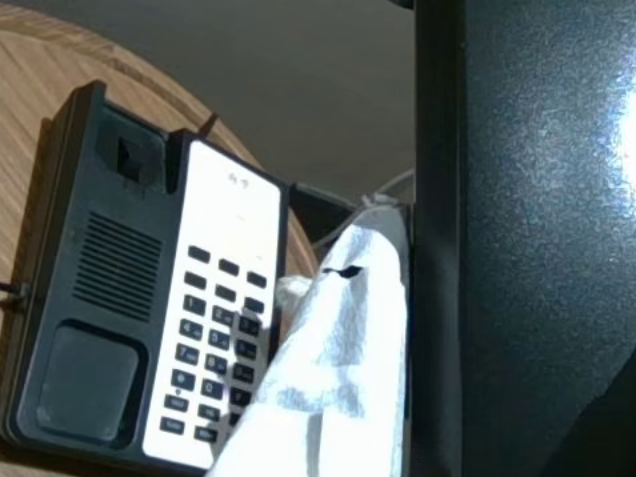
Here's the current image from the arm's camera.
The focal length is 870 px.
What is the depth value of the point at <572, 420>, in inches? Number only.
3.8

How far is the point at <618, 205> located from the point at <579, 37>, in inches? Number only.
0.9

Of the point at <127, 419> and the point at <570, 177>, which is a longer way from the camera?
point at <127, 419>

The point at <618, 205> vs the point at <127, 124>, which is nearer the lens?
point at <618, 205>

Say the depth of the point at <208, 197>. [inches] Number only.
21.6

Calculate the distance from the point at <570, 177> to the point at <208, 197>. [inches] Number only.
17.9

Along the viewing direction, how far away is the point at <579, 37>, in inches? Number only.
4.3

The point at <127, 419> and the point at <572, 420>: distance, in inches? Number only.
15.8

